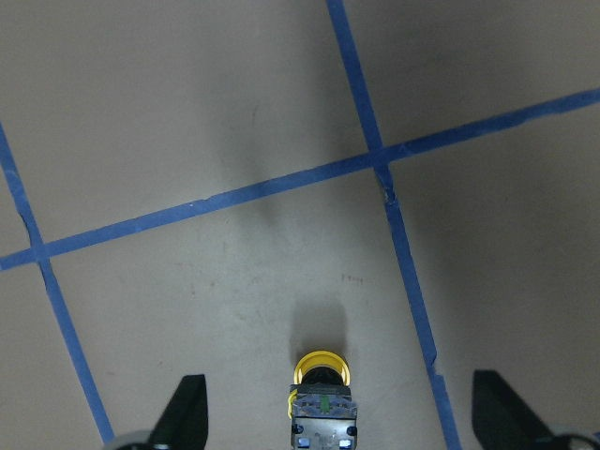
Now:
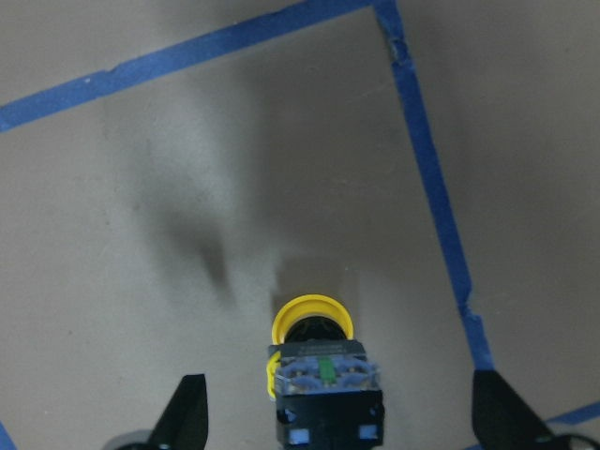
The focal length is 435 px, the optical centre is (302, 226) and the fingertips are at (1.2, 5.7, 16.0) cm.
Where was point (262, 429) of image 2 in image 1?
[281, 441]
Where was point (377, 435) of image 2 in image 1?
[350, 446]
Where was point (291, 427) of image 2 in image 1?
[299, 437]
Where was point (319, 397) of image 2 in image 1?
[318, 419]
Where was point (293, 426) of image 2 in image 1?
[300, 436]
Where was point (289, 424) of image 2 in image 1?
[298, 434]
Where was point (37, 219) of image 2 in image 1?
[150, 288]
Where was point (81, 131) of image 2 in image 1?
[183, 235]
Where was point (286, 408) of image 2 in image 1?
[297, 424]
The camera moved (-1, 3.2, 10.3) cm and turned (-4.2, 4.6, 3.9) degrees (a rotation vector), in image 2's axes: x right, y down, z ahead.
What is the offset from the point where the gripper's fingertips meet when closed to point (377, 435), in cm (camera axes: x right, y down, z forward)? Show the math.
Match in image 1: (350, 446)
Lens distortion: small
With the camera's turn undone = (350, 446) rotated by (4.2, -4.6, -3.9) degrees = (327, 404)
Shift in x = 327 - 377 = -50 px
Pixels from centre = 327 - 302 = 25 px
Depth = (focal length × move right - pixels from centre × move ahead) / shift = (435 × (-1) - 25 × 10.3) / (-50) = (-435 - 257.5) / (-50) = -692.5 / (-50) = 13.8 cm
Right of the camera = (x - centre x) × depth / focal length = (377 - 302) × 13.8 / 435 = 2.4 cm
Down from the camera = (y - centre y) × depth / focal length = (435 - 226) × 13.8 / 435 = 6.6 cm
From the fingertips = (right, down, depth) - fingertips = (2.4, 6.6, 13.8) - (1.2, 5.7, 16.0) = (1.2, 0.9, -2.2) cm
Between the fingers? yes
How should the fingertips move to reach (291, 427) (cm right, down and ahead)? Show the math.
Match in image 1: (299, 437)
Lens distortion: small
With the camera's turn undone = (299, 437) rotated by (4.2, -4.6, -3.9) degrees = (278, 400)
Shift in y = 400 - 427 = -27 px
Pixels from centre = 400 - 226 = 174 px
Depth = (focal length × move down - pixels from centre × move ahead) / shift = (435 × 3.2 - 174 × 10.3) / (-27) = (1392 - 1792.2) / (-27) = -400.2 / (-27) = 14.8 cm
Right of the camera = (x - centre x) × depth / focal length = (291 - 302) × 14.8 / 435 = -0.4 cm
Down from the camera = (y - centre y) × depth / focal length = (427 - 226) × 14.8 / 435 = 6.8 cm
From the fingertips = (right, down, depth) - fingertips = (-0.4, 6.8, 14.8) - (1.2, 5.7, 16.0) = (-1.6, 1.1, -1.2) cm
Between the fingers? yes
